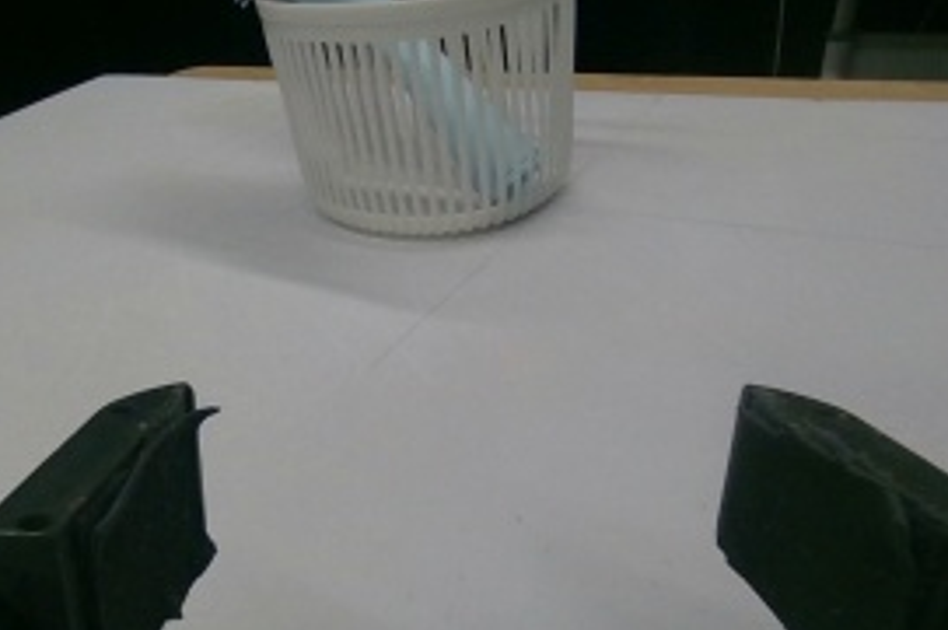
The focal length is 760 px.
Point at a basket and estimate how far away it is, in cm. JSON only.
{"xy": [425, 78], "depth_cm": 28.4}
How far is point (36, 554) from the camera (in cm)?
6.6
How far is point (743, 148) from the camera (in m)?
0.35
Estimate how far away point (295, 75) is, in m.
0.31
